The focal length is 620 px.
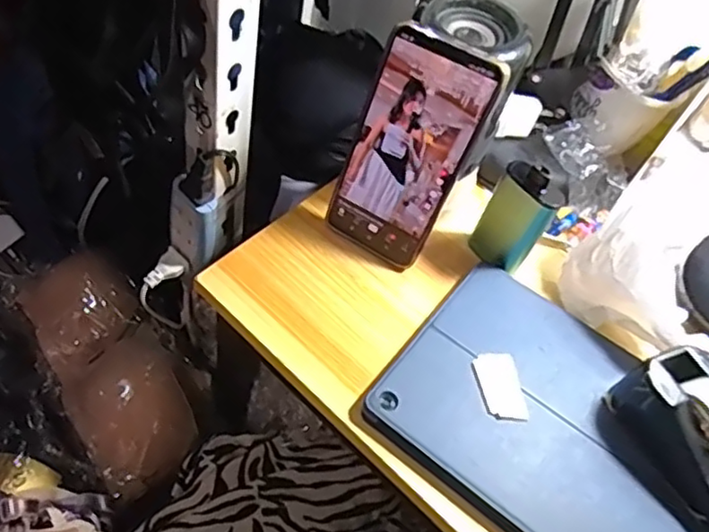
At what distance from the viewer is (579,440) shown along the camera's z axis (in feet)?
1.363

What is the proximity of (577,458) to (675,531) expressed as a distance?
0.063 metres

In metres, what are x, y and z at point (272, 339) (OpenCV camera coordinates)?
(-0.058, 0.052, 0.435)

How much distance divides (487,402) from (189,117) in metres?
0.278

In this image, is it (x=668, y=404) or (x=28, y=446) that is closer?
(x=668, y=404)

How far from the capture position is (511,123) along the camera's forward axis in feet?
1.765

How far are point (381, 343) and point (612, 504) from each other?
0.553 feet

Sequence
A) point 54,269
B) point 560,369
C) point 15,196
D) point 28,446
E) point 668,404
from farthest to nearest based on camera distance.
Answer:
point 15,196
point 54,269
point 28,446
point 560,369
point 668,404

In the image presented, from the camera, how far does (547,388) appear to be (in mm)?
432

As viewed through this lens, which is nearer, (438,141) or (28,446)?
(438,141)

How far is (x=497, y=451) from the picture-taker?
40.3cm

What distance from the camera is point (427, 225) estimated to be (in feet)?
1.501

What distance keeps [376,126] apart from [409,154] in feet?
0.096

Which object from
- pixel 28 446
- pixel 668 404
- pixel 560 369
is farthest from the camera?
pixel 28 446

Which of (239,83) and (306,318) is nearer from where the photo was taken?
(239,83)

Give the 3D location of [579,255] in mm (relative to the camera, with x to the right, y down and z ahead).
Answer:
(161, -8, 484)

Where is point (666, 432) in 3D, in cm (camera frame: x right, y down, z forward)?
(18.1, 9.9, 39.7)

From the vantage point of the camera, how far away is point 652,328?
44.7 cm

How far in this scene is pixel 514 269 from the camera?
0.494 m

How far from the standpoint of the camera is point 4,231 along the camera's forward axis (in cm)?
87.0

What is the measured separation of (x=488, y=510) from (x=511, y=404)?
2.68 inches

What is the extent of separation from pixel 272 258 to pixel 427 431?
16.7 centimetres

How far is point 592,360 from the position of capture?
0.452 meters
